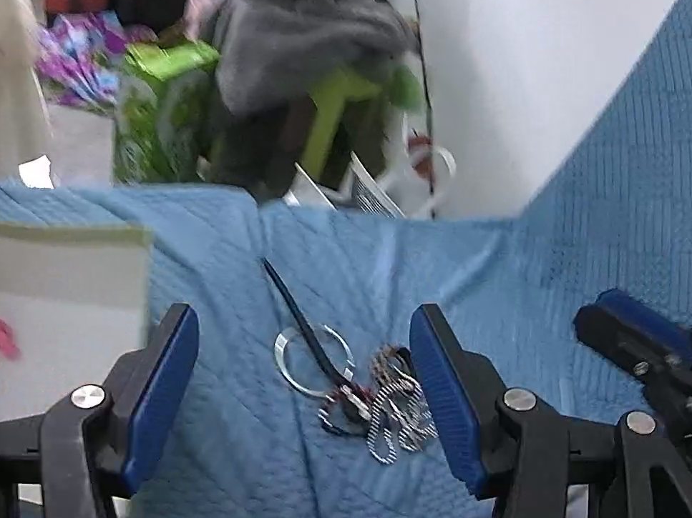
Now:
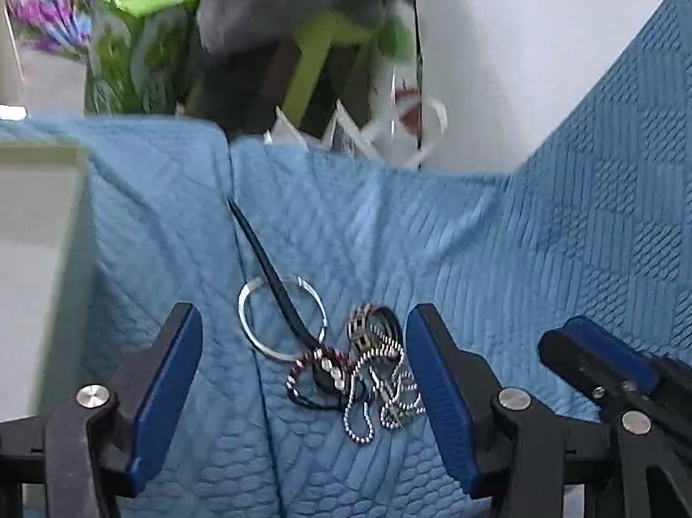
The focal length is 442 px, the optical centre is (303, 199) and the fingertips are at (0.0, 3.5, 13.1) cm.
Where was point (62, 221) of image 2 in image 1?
[122, 287]
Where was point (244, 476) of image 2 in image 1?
[287, 493]
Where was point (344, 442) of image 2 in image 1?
[370, 463]
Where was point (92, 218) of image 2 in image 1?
[146, 282]
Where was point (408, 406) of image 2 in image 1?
[424, 431]
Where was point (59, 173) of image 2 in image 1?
[124, 249]
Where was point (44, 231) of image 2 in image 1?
[101, 293]
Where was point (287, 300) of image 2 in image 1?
[317, 345]
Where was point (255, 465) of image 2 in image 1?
[295, 484]
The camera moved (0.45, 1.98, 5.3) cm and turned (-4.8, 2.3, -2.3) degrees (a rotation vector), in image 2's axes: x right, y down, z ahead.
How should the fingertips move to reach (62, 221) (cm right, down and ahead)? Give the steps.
In image 1: (122, 287)
Lens distortion: too large to triangulate
Depth by eye: about 24.7 cm
Right of the camera: about -15.1 cm
Down from the camera: about 1.4 cm
From the fingertips = (right, down, depth) - fingertips = (-15.1, 1.4, 24.7) - (0.0, 3.5, 13.1) = (-15.1, -2.1, 11.6) cm
Would closing now pinch that exact spot? no
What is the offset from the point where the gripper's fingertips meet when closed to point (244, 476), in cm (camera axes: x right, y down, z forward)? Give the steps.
In image 1: (287, 493)
Lens distortion: too large to triangulate
Depth by eye: about 22.2 cm
Right of the camera: about -3.5 cm
Down from the camera: about 16.4 cm
From the fingertips = (right, down, depth) - fingertips = (-3.5, 16.4, 22.2) - (0.0, 3.5, 13.1) = (-3.5, 12.9, 9.1) cm
Would closing now pinch that exact spot? no
